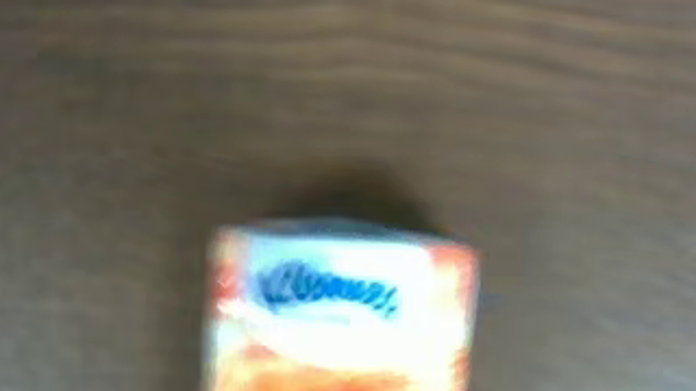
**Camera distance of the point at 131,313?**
roughly 17.0 centimeters

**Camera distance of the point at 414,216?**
roughly 17.0 centimeters

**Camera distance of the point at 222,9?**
roughly 17.3 centimeters

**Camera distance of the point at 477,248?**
roughly 16.9 centimeters

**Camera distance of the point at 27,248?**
roughly 17.1 centimeters

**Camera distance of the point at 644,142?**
roughly 16.9 centimeters

